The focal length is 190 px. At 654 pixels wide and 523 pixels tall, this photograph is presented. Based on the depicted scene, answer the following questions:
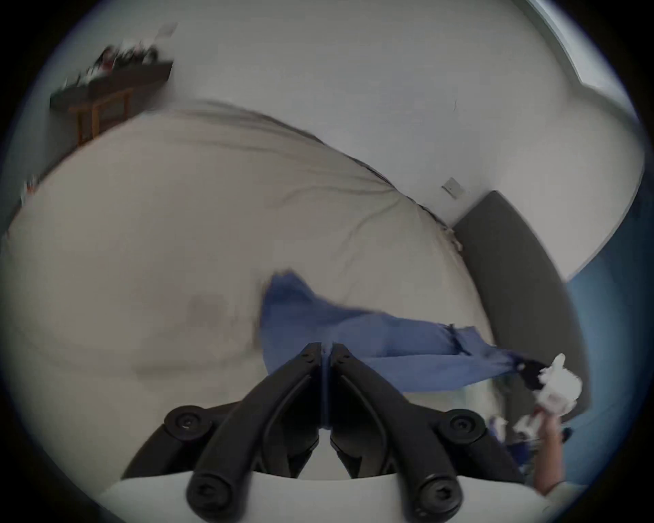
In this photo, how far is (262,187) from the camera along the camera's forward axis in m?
0.471

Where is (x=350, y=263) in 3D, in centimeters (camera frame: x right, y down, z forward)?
(5.7, 0.2, 47.1)

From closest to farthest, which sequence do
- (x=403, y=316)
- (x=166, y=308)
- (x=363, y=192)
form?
1. (x=166, y=308)
2. (x=403, y=316)
3. (x=363, y=192)

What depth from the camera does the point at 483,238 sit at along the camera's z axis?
98.6 cm

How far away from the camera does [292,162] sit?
0.638 metres

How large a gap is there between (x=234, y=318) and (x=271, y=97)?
111.6 cm

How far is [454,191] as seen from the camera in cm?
112.2

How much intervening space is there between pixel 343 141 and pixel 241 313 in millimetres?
1065

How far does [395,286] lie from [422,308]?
120 millimetres

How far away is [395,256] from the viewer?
0.603 m

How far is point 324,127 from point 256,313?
1047mm

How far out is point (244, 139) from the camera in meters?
0.586

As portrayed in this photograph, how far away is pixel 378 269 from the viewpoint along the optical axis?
519 millimetres

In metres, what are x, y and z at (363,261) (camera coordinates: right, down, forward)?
(0.094, -0.003, 0.502)

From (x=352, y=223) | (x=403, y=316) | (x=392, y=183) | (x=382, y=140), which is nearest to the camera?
(x=403, y=316)

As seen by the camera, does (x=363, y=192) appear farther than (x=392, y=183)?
No

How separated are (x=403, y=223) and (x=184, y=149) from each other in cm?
88.0

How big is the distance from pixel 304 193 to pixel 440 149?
974mm

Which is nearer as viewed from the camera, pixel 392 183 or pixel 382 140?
pixel 382 140

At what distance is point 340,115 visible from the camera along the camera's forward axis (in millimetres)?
854

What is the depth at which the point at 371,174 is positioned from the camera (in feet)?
3.356

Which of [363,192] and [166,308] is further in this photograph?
[363,192]

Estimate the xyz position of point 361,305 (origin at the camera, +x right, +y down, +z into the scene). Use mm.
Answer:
(73, 93, 409)
